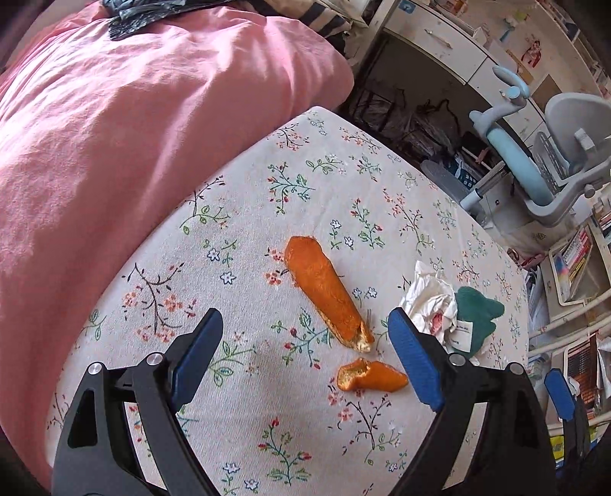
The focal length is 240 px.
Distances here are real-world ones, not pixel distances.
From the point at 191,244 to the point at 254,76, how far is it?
8.45 inches

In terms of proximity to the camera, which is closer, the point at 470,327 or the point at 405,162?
the point at 470,327

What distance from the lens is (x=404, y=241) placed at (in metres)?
0.22

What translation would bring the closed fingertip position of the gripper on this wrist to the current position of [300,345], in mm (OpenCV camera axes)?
(-2, 28, 14)

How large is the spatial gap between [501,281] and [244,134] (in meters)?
0.40

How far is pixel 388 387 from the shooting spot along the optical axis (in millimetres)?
133

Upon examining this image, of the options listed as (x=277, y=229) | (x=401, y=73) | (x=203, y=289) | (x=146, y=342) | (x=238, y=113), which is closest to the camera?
(x=146, y=342)

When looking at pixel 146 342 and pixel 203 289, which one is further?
pixel 203 289

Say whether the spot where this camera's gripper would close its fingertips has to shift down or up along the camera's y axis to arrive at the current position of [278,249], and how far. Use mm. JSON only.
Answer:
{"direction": "up", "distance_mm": 34}

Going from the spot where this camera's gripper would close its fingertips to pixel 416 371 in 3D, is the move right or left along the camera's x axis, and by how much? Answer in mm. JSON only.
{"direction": "right", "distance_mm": 45}

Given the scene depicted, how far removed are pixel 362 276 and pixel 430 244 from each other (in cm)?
10.9

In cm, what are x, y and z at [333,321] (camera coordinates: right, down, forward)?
(1.9, 4.8, 14.7)

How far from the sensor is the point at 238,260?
156mm

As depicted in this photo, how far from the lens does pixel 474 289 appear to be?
0.507 feet

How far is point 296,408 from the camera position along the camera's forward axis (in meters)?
0.12

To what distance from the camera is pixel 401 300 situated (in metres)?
0.19

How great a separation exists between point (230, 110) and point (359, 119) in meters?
1.17

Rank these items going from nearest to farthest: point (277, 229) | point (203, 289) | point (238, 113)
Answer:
point (203, 289) < point (277, 229) < point (238, 113)

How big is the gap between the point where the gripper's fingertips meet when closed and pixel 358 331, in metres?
0.04

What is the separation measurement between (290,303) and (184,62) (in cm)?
26.7

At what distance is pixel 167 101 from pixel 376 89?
1304 millimetres

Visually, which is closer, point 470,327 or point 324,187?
point 470,327

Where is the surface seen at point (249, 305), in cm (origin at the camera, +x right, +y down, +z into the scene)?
(-3.5, 3.7, 14.5)

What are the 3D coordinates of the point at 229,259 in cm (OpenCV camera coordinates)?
(-5.0, 0.7, 15.4)

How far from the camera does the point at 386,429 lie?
0.428ft

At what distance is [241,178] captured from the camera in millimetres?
186

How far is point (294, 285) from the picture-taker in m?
0.16
